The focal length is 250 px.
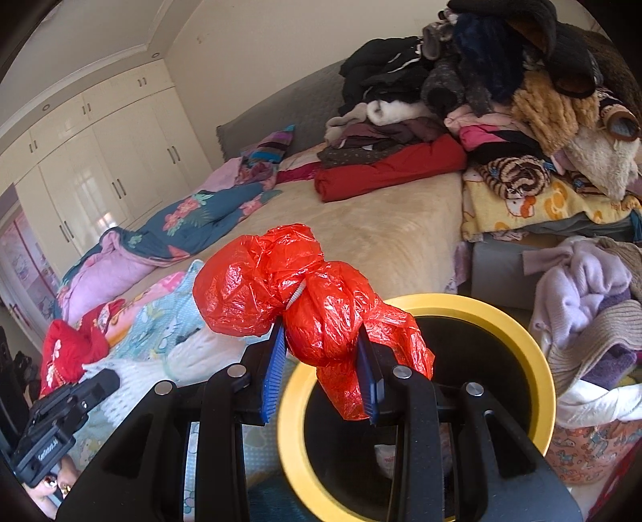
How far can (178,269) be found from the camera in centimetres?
87.5

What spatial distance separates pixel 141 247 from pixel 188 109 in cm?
244.6

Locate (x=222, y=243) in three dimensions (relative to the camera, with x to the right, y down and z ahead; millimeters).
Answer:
(-382, -79, 913)

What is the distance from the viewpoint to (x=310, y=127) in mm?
1444

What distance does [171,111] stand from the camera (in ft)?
7.395

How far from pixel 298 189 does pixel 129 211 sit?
2.300 metres

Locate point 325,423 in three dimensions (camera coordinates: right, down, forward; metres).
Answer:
(0.007, 0.189, 0.248)

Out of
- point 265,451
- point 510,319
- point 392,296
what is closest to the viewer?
point 510,319

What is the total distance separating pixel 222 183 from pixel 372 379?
146.4cm

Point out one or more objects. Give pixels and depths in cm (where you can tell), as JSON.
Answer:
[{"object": "yellow-rimmed black bin", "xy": [534, 353]}, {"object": "crumpled red plastic bag", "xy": [305, 305], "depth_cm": 10.4}]

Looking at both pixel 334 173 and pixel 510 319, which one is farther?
pixel 334 173

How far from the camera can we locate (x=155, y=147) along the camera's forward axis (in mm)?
2229

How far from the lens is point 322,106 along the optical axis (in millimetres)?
1317

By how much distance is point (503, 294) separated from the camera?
1.978ft

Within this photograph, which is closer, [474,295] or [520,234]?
[520,234]

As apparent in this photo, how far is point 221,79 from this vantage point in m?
1.809

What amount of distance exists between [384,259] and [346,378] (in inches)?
14.35

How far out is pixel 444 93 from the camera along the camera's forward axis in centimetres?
51.6
